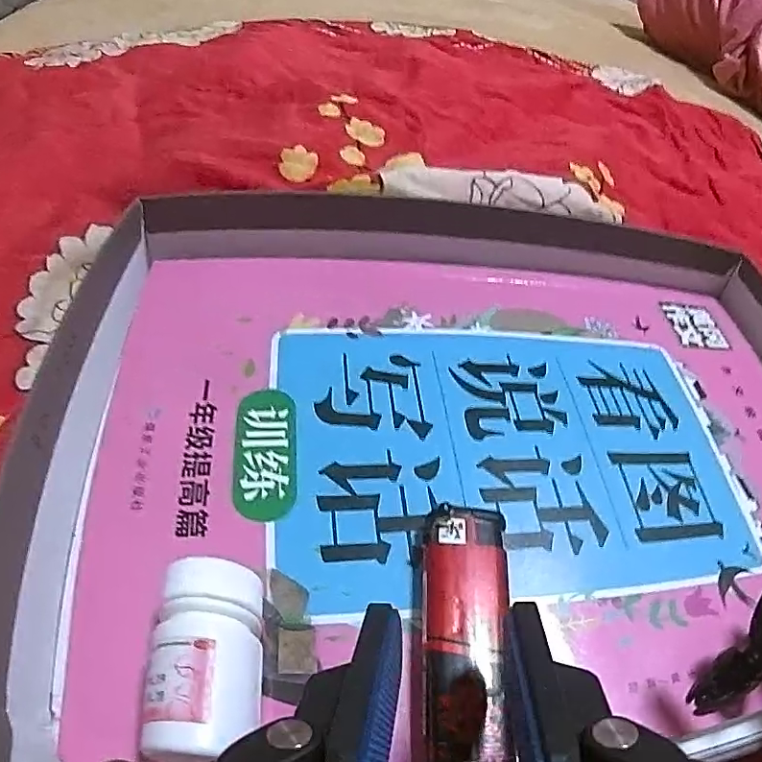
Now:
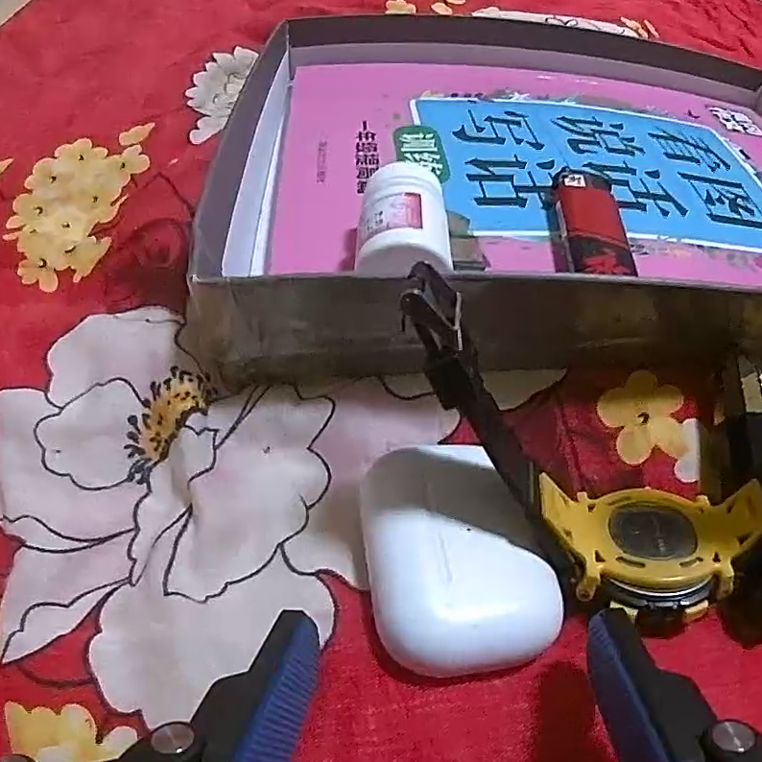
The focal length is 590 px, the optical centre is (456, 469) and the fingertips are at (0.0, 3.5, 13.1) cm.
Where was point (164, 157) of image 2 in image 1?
out of view
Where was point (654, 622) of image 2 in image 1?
out of view
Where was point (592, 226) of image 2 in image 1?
[461, 629]
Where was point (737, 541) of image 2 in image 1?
out of view
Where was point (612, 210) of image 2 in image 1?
[497, 578]
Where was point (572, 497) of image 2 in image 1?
out of view
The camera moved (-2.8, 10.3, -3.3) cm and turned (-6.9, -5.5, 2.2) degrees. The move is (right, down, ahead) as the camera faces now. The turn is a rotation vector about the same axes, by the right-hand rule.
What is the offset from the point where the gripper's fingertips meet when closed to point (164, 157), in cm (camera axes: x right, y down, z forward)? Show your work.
Same point in image 1: out of view, so can't triangulate
Depth by eye ≈ 21.0 cm
Right of the camera ≈ -12.9 cm
Down from the camera ≈ -13.7 cm
Offset = (right, down, depth) - fingertips = (-12.9, -13.7, 21.0) - (0.0, 3.5, 13.1) = (-12.9, -17.2, 7.9) cm
Is that point where the fingertips would close? no
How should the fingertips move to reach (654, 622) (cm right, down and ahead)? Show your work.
Same point in image 1: out of view, so can't triangulate
Depth by eye ≈ 13.2 cm
Right of the camera ≈ 4.7 cm
Down from the camera ≈ 3.6 cm
Offset = (right, down, depth) - fingertips = (4.7, 3.6, 13.2) - (0.0, 3.5, 13.1) = (4.7, 0.1, 0.1) cm
Is that point where the fingertips would close? maybe
